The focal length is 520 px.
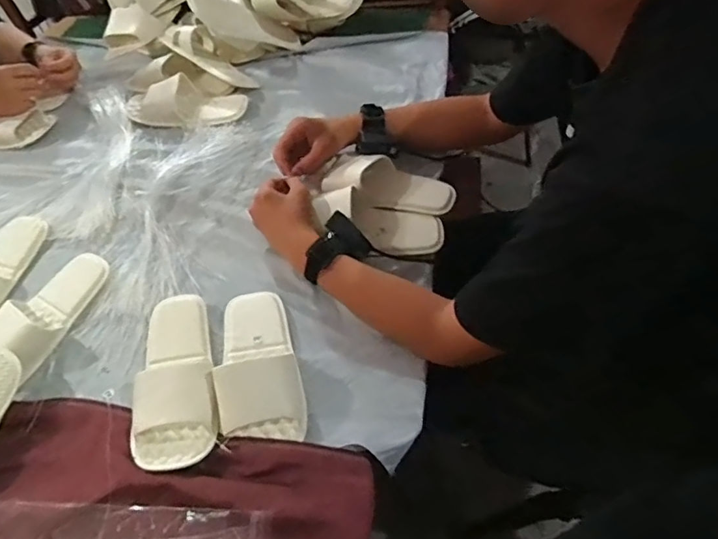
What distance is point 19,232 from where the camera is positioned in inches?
30.18

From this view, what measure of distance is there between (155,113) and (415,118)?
0.462m

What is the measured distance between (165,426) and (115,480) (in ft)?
0.236

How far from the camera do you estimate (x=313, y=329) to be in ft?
2.195

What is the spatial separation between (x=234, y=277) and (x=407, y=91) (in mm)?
446

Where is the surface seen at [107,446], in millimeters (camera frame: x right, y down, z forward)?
(-287, 201, 580)

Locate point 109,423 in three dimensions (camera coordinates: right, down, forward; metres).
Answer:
(-0.296, 0.182, 0.602)

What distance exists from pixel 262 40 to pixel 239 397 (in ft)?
2.371

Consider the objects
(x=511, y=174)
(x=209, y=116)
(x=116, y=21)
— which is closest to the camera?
(x=209, y=116)

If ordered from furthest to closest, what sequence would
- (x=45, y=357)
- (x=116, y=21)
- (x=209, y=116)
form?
(x=116, y=21) → (x=209, y=116) → (x=45, y=357)

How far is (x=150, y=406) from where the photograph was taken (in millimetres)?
592

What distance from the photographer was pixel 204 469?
1.810 feet

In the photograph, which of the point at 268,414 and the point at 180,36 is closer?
the point at 268,414

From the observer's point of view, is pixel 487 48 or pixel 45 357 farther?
pixel 487 48

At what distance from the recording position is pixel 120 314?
2.249 ft

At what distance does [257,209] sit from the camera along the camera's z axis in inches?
28.34

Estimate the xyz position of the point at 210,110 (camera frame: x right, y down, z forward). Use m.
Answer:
(-0.264, -0.281, 0.907)

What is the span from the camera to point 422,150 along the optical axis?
82.3cm

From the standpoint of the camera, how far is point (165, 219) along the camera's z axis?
0.773 m

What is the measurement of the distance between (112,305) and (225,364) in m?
0.201

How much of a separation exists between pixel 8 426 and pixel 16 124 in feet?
1.887

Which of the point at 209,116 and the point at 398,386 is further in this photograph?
the point at 209,116

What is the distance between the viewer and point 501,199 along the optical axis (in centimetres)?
160.2
